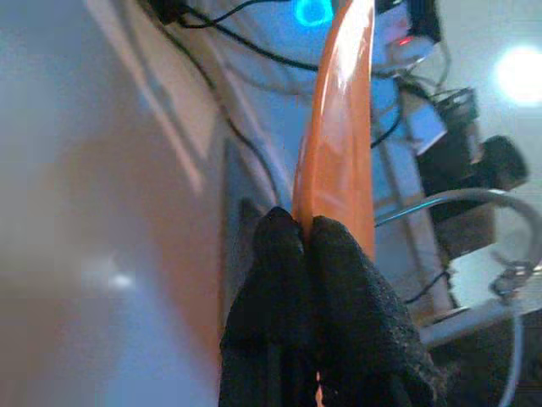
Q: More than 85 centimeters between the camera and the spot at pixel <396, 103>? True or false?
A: False
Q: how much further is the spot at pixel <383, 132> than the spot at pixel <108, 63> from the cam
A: About 30.0 centimeters
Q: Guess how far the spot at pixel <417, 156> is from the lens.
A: About 54.9 centimeters
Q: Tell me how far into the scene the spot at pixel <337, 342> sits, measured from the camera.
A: About 6.1 centimeters
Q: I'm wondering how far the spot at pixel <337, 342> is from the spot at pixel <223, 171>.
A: About 32.0 centimeters
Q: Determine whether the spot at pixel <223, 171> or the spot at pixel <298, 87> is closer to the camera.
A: The spot at pixel <223, 171>
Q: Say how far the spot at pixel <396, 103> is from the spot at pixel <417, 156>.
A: About 10.0 centimeters
